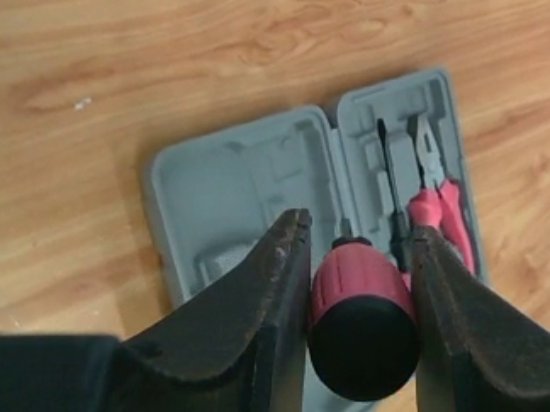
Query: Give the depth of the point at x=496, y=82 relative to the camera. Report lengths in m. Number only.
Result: 0.558
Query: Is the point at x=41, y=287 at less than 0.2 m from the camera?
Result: no
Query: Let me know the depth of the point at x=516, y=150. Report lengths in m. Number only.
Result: 0.580
